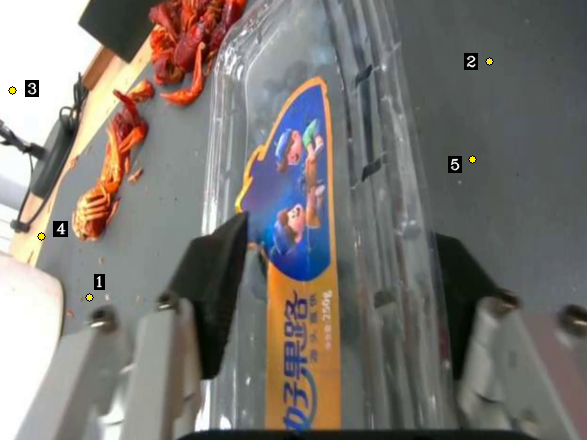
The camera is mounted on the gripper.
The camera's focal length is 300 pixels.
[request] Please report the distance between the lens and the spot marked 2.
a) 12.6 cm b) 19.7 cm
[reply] a)
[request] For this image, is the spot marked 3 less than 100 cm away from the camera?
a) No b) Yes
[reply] b)
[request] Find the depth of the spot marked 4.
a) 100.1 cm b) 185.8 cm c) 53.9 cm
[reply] c)
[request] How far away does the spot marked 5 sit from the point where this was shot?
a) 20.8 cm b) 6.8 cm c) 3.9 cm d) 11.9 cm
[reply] d)
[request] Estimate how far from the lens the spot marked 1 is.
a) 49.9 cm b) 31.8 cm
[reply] b)
